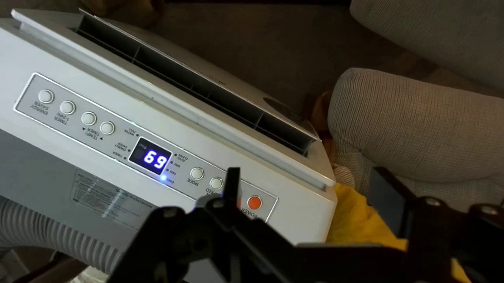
The true width of the display is 0.040 m.
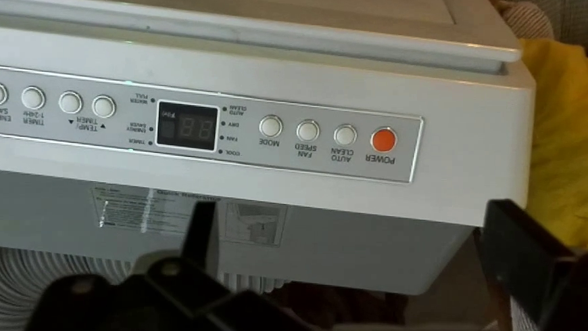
The true width of the small display is 0.040 m.
